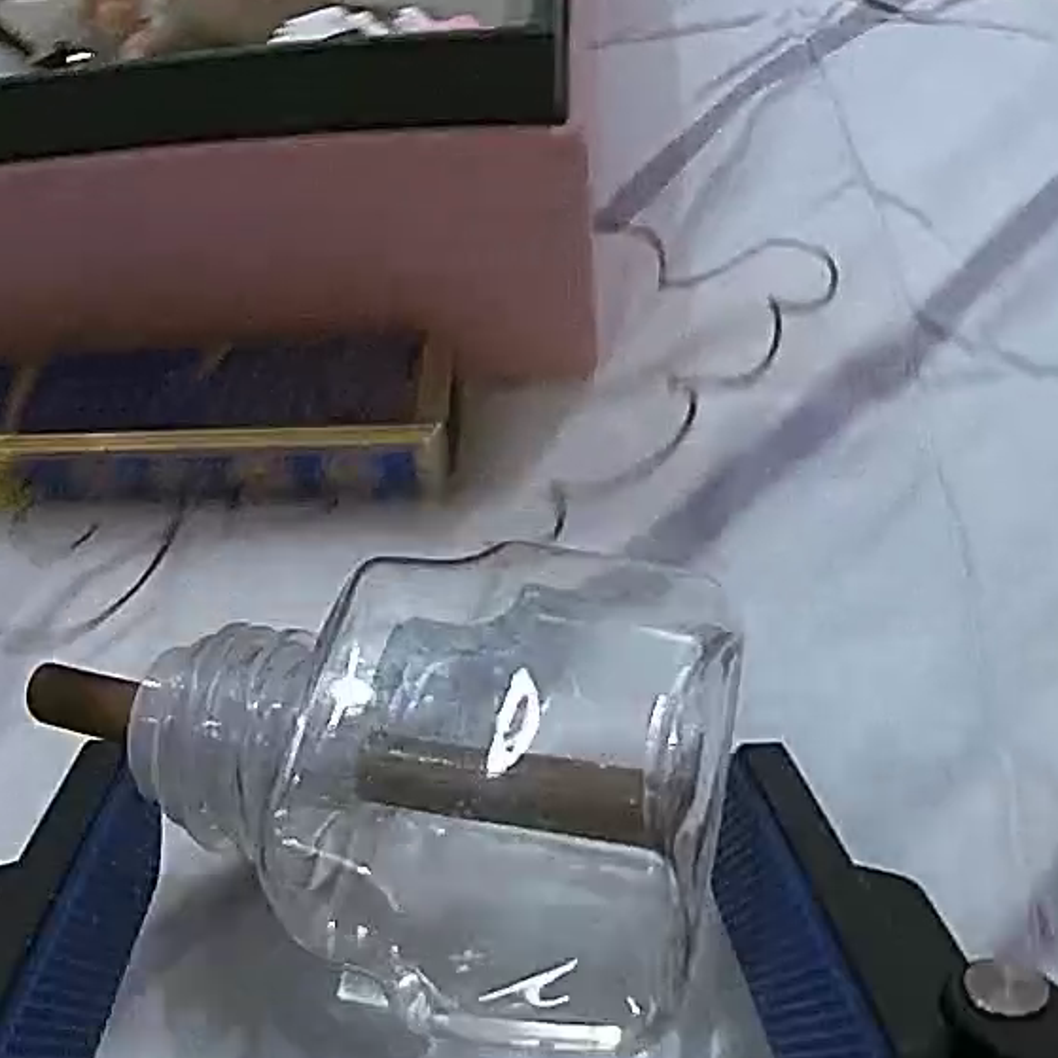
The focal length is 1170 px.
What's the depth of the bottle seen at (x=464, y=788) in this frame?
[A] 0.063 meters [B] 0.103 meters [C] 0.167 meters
B

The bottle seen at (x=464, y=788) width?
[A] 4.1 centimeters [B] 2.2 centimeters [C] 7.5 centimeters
A

